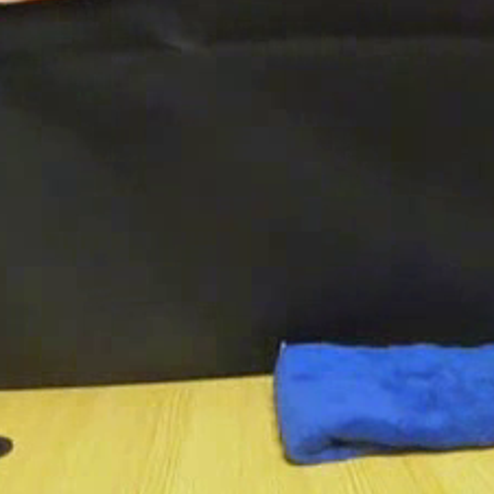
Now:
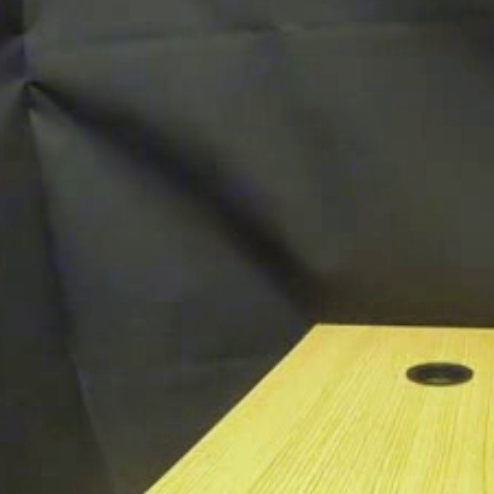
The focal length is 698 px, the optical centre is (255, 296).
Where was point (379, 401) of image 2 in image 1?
out of view
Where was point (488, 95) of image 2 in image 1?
[15, 147]
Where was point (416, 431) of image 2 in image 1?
out of view
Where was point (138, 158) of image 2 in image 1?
out of view
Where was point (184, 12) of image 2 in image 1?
out of view
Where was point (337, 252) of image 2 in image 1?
out of view
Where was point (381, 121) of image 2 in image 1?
out of view
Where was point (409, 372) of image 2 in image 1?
out of view
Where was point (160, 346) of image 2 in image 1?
out of view
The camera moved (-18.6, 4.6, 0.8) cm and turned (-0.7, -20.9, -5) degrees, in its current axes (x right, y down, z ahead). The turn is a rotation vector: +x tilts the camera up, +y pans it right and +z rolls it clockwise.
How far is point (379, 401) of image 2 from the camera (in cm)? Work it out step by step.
Same point in image 1: out of view, so can't triangulate
Depth by eye ~ 50.3 cm
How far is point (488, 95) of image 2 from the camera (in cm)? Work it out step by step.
Same point in image 1: (15, 147)
Lens distortion: too large to triangulate
Depth by eye ~ 57.4 cm
